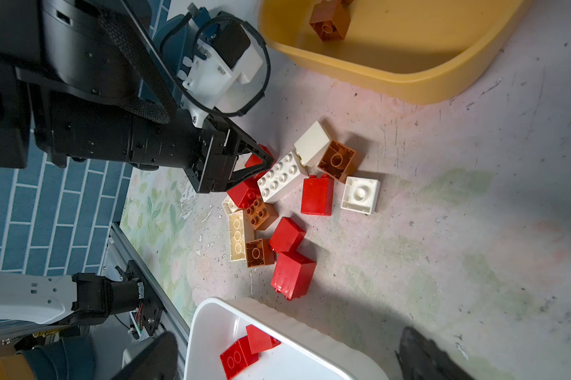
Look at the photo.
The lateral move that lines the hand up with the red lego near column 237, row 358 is 5.8cm left.
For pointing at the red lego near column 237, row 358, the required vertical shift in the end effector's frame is down.
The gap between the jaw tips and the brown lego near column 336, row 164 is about 18.7cm.
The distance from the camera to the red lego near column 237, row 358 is 29.3cm.
